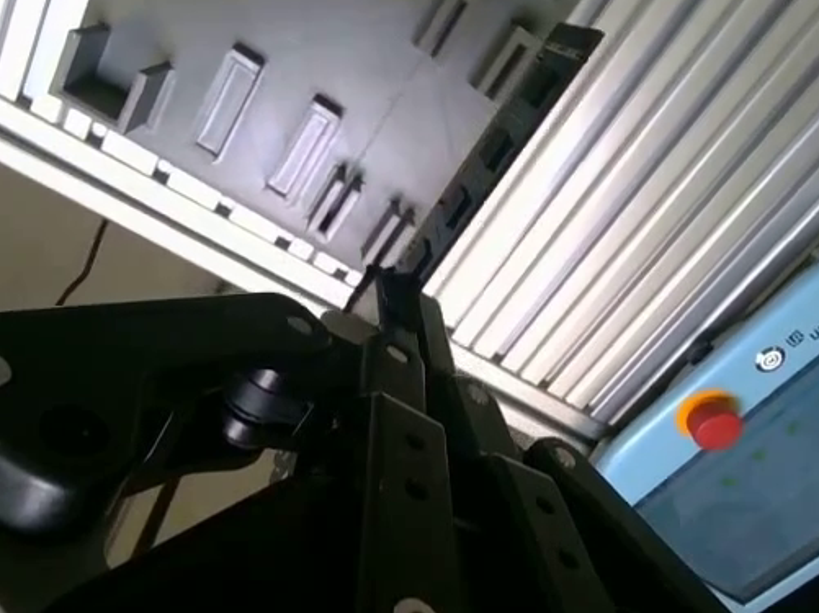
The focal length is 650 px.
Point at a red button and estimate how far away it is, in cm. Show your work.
Location: (715, 425)
Edge pixels: (692, 437), (737, 413)
Apparent size = sqrt((737 - 692)**2 + (437 - 413)**2) = 51 px
Physical size ~ 2.8 cm
Distance = focal length * physical size / apparent size = 650 * 2.8 / 51 = 35.7 cm
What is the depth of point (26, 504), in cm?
6.5
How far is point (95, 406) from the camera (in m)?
0.07
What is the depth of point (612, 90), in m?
0.35
